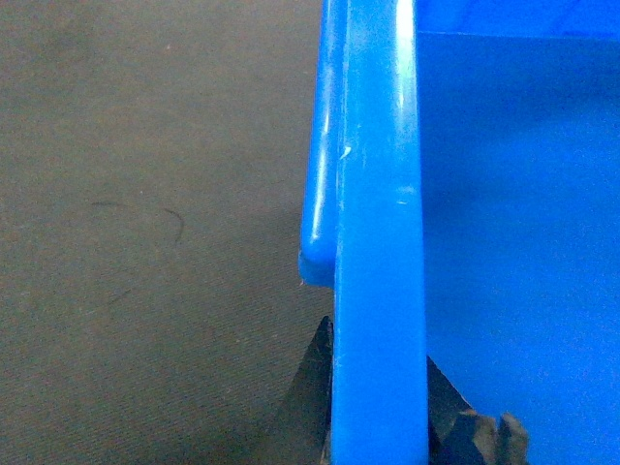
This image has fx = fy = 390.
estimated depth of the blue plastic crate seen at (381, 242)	67 millimeters
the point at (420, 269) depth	66 millimeters
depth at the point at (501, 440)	61 millimeters
